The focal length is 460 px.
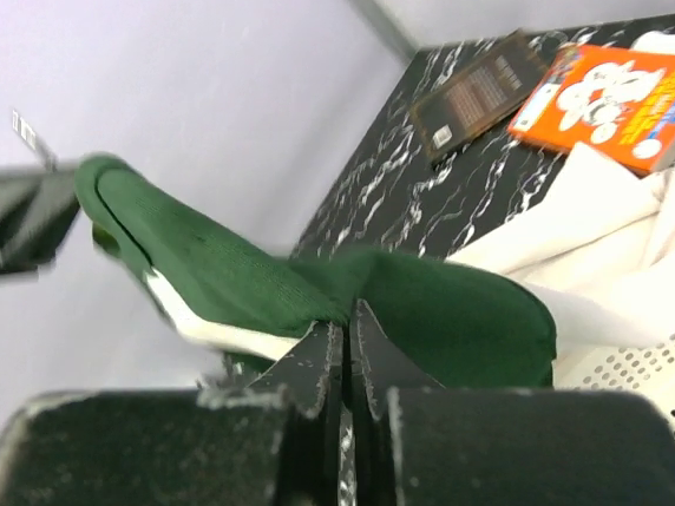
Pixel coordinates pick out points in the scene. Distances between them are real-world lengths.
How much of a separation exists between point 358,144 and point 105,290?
1.647 ft

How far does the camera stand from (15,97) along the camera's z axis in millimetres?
606

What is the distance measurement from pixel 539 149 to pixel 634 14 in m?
0.209

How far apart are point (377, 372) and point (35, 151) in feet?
2.311

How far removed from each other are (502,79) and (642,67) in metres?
0.206

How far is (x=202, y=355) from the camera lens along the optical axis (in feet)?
2.757

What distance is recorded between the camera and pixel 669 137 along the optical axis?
1.426 feet

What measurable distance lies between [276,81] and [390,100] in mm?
222

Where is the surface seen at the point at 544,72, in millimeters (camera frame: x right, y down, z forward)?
(283, -246, 615)

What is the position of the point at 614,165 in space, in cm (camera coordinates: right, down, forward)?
(28.5, -9.0, 46.2)

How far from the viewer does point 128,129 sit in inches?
26.92

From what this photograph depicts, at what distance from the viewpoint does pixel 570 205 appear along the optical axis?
1.561 feet

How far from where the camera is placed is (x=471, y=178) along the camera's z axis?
2.062 feet

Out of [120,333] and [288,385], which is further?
[120,333]

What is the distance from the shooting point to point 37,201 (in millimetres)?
311

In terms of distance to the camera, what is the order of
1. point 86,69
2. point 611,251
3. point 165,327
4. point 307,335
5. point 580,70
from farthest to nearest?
point 165,327 → point 86,69 → point 580,70 → point 611,251 → point 307,335

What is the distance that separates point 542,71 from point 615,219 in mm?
271

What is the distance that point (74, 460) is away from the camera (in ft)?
0.105

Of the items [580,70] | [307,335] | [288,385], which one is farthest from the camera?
[580,70]

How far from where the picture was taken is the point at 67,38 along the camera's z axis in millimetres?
618

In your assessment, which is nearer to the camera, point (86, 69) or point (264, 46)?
point (86, 69)

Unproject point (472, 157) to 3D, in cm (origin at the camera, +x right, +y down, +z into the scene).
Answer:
(19.1, -13.5, 64.6)

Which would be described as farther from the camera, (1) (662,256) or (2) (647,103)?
(2) (647,103)
